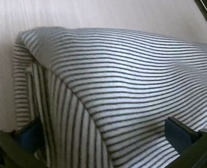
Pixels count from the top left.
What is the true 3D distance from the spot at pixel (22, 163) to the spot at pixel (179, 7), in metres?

0.423 metres

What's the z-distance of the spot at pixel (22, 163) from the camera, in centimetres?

6.9 centimetres

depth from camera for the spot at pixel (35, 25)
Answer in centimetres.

19.9 centimetres

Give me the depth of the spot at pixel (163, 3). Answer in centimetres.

36.2 centimetres

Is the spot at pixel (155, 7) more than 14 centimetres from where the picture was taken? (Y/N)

Y

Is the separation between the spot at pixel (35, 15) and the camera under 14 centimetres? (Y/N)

N

